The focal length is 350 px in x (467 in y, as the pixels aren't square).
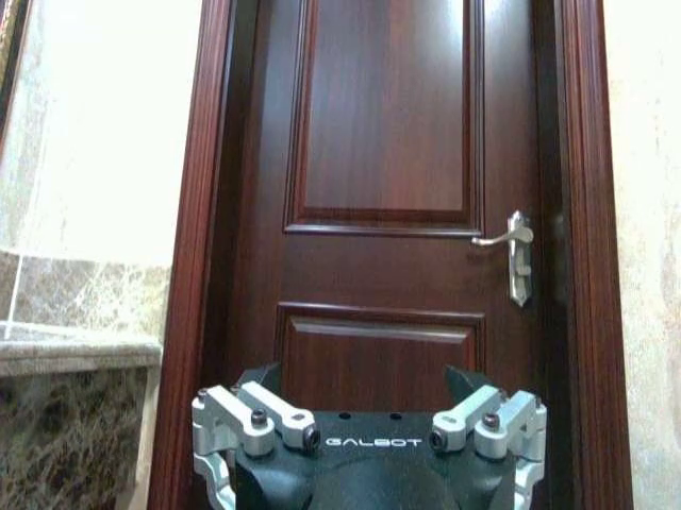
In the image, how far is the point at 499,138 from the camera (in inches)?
29.08

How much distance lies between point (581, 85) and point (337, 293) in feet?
1.771

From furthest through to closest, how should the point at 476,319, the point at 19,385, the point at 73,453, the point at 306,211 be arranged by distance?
the point at 306,211
the point at 476,319
the point at 73,453
the point at 19,385

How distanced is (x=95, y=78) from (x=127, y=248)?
0.343 metres

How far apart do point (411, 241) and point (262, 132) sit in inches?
16.25

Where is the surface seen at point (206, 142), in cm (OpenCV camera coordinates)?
(-29.2, -18.6, 73.6)

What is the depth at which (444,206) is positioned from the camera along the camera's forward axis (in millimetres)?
743

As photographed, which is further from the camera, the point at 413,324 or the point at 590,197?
the point at 413,324

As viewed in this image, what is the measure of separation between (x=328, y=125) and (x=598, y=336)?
61.3 centimetres

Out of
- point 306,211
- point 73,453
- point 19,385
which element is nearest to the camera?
point 19,385

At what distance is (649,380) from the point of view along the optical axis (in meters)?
0.537

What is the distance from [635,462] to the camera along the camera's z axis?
526mm

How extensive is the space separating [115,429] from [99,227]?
33.2cm

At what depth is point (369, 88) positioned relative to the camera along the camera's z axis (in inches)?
31.99

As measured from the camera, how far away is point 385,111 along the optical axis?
799mm

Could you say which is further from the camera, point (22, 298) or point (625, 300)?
point (22, 298)

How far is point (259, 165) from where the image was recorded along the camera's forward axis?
2.748 ft

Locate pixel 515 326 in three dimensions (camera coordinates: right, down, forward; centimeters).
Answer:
(33.4, 9.8, 67.9)

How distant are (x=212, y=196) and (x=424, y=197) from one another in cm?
44.9

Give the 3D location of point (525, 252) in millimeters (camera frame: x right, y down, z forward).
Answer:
(354, -11, 683)

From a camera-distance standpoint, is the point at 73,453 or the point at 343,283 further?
the point at 343,283

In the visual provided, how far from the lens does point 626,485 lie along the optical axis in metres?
0.514

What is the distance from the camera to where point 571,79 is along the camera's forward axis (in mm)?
619
